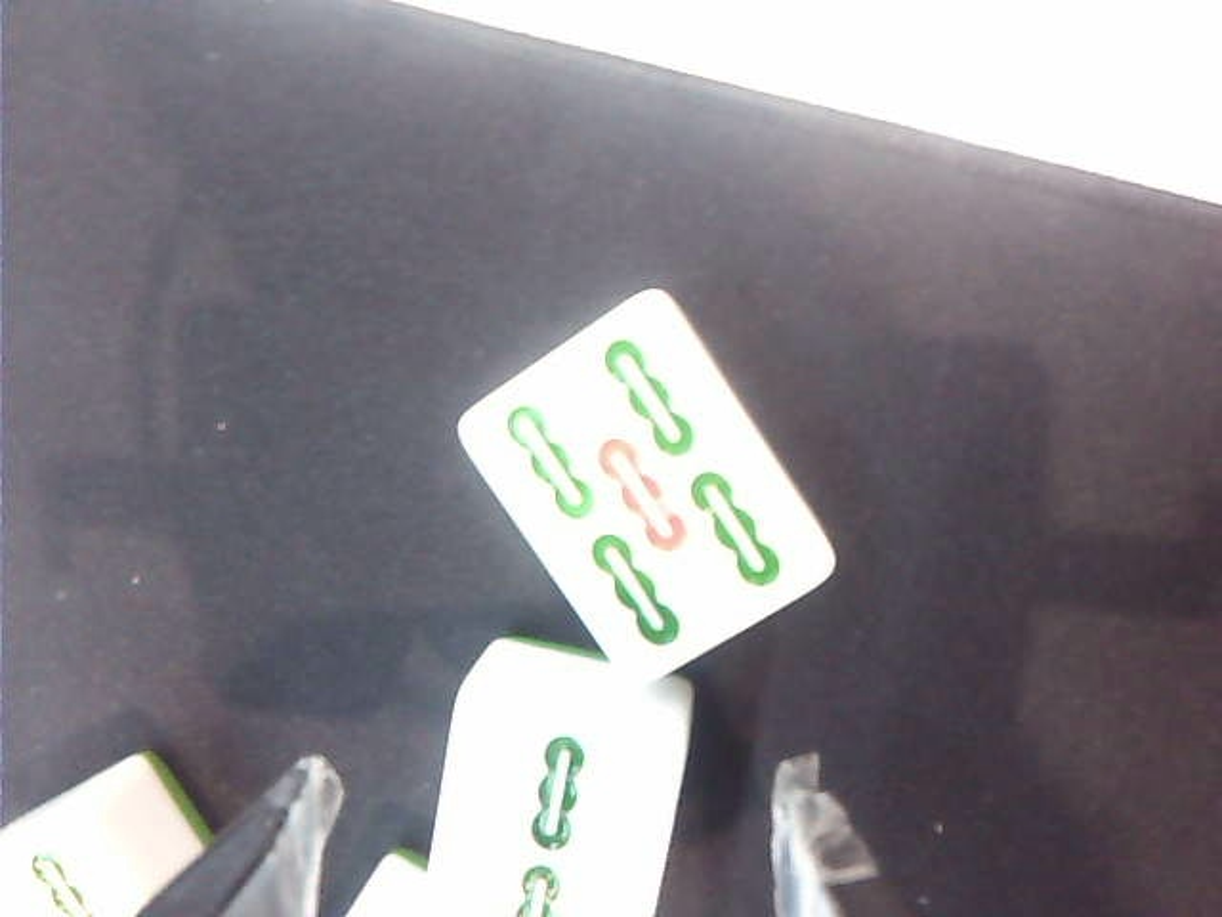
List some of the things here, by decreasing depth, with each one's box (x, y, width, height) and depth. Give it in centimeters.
1. white mahjong tile: [0, 755, 208, 162]; 13.4 cm
2. white mahjong tile: [430, 640, 263, 277]; 12.1 cm
3. white mahjong tile: [458, 290, 376, 388]; 11.3 cm

